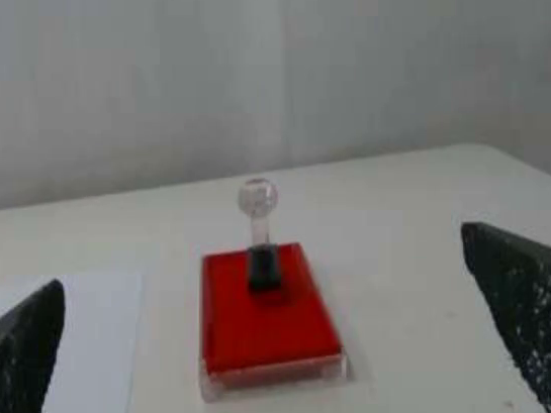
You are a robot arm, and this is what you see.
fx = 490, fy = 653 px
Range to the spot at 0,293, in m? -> 0.412 m
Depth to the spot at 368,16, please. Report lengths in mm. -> 642 mm
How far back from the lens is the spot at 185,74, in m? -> 0.618 m
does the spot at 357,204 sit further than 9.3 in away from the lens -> Yes
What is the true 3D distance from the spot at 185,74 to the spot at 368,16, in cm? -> 24.3 cm
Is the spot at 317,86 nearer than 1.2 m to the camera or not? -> Yes
